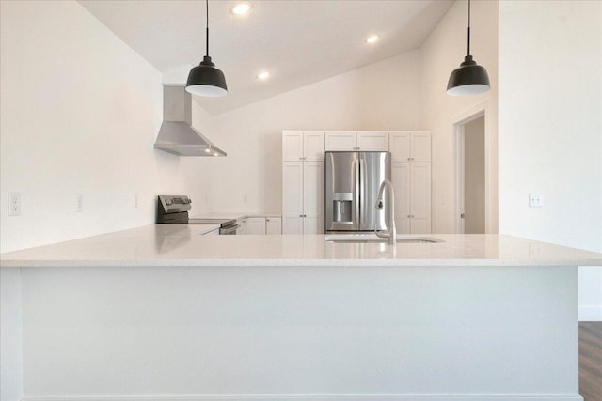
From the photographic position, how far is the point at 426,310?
1871mm

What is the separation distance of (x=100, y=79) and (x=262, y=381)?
222cm

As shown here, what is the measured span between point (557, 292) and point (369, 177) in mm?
3068

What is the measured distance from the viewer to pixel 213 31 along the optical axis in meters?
3.03

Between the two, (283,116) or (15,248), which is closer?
(15,248)

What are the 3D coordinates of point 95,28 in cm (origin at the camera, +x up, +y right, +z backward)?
(115, -137, -243)

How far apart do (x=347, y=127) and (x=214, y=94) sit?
142 inches

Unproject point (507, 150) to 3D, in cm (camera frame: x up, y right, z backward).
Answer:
(43, 178, -313)

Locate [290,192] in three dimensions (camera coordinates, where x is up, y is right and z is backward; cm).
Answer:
(12, -15, -508)

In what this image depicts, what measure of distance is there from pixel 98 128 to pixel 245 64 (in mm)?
1943

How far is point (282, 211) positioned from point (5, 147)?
3635 millimetres

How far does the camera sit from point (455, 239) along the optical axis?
225cm

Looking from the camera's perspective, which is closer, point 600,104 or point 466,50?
point 600,104

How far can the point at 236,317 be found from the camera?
187 cm

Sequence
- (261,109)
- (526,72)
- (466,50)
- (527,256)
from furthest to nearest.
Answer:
(261,109) → (466,50) → (526,72) → (527,256)

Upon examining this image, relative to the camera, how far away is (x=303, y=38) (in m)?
3.77

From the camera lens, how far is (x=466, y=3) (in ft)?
12.5

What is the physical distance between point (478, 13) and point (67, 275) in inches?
156

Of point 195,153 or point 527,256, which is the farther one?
point 195,153

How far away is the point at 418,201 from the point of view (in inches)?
199

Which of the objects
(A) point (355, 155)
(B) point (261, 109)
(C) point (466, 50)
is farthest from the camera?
(B) point (261, 109)

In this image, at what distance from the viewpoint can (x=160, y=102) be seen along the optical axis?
3.58 meters

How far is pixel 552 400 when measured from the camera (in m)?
1.88
